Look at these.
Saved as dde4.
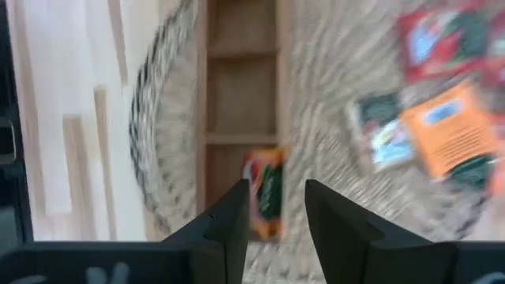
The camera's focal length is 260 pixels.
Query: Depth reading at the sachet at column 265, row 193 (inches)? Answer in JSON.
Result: {"value_in": 8.1}
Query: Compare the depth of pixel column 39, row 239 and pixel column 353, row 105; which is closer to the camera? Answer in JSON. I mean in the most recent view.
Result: {"value": "pixel column 353, row 105"}
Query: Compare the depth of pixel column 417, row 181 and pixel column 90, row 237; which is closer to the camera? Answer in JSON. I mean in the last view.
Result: {"value": "pixel column 417, row 181"}
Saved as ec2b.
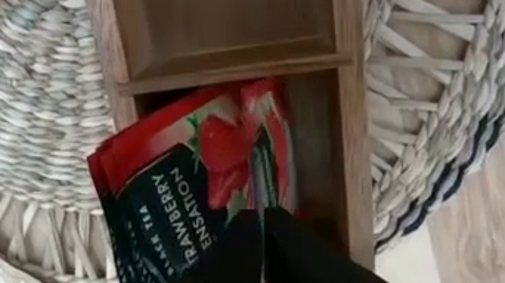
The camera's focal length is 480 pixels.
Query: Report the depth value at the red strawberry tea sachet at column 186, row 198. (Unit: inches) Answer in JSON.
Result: {"value_in": 5.7}
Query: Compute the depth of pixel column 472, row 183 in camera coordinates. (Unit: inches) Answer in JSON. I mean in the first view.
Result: {"value_in": 9.5}
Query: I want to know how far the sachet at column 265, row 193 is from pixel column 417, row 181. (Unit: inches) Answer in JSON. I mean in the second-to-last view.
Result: {"value_in": 6.3}
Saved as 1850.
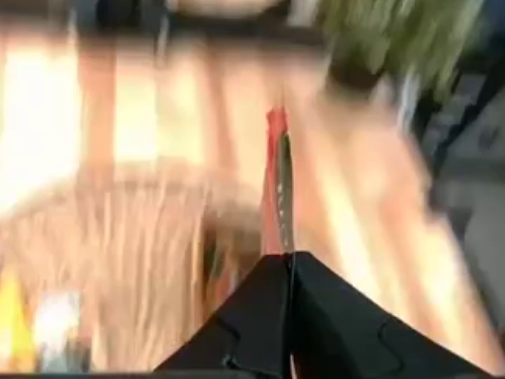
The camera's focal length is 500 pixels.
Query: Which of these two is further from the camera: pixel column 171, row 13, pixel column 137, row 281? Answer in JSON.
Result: {"value": "pixel column 171, row 13"}
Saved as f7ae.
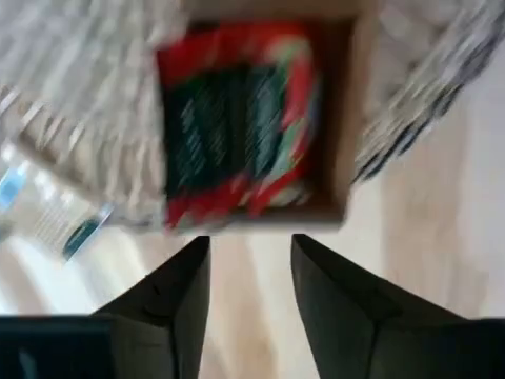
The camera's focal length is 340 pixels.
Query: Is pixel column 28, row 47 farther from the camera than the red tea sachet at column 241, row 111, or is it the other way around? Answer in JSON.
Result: {"value": "pixel column 28, row 47"}
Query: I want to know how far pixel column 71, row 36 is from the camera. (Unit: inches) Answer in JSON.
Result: {"value_in": 6.7}
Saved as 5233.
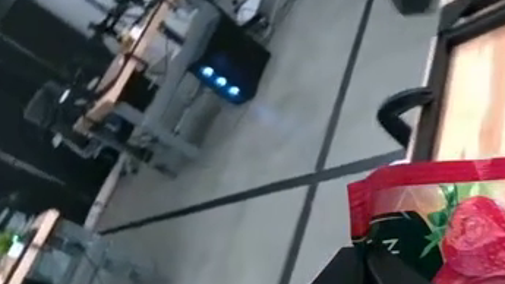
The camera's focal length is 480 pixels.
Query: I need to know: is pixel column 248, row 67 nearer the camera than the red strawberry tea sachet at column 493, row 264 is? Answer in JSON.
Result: {"value": false}
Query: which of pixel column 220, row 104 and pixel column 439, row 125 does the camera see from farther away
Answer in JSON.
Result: {"value": "pixel column 220, row 104"}
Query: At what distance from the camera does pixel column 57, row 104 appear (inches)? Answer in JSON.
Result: {"value_in": 153.6}
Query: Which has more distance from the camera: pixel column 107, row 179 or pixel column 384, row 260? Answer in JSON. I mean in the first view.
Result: {"value": "pixel column 107, row 179"}
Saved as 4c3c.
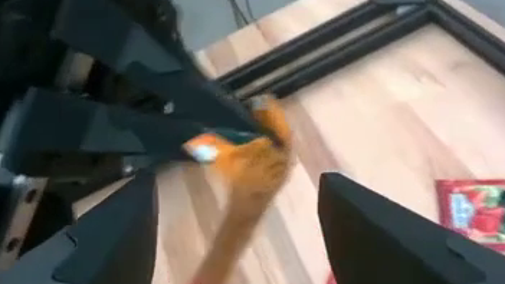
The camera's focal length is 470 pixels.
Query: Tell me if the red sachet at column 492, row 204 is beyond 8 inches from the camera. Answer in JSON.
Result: {"value": true}
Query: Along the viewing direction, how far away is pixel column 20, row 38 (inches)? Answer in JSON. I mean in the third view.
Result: {"value_in": 22.6}
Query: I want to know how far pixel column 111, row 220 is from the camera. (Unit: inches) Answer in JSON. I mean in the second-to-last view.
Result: {"value_in": 186.2}
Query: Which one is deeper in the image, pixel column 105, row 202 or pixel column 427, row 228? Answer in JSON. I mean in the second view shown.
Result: {"value": "pixel column 427, row 228"}
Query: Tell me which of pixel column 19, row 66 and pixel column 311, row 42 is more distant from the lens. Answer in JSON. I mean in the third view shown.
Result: {"value": "pixel column 311, row 42"}
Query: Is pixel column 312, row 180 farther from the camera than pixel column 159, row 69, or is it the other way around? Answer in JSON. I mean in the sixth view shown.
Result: {"value": "pixel column 312, row 180"}
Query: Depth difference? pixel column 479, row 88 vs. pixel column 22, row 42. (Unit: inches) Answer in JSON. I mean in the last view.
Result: {"value_in": 14.3}
